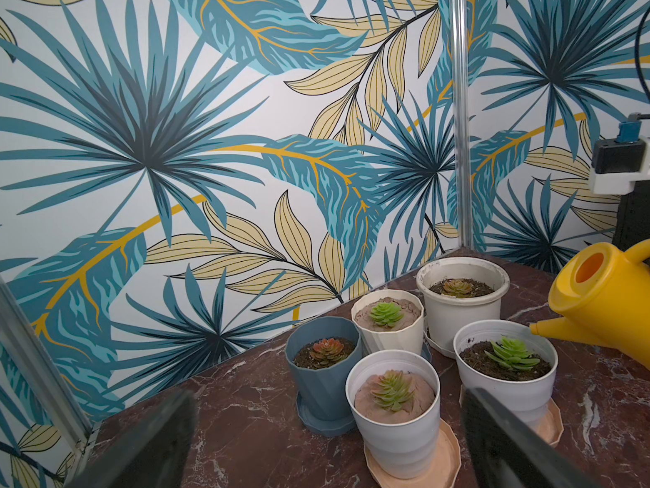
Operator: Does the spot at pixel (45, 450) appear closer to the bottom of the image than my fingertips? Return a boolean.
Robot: True.
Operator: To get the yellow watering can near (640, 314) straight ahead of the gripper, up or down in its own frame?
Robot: The gripper should go down.
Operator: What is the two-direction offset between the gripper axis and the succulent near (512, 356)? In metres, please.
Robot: You'd move 0.265 m right and 0.230 m down.
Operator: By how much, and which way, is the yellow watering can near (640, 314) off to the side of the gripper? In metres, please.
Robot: Best guess: 0.327 m right.
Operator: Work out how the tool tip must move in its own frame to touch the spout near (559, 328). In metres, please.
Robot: Move 0.309 m right, 0.177 m down and 0.221 m forward.
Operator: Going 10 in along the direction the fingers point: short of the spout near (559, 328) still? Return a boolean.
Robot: False
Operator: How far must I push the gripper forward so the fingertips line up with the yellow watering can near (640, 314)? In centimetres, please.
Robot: 16.6 cm in the pointing direction.
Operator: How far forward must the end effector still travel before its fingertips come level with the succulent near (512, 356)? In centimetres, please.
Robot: 22.5 cm along the approach axis.
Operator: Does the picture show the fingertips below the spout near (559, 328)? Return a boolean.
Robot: True.
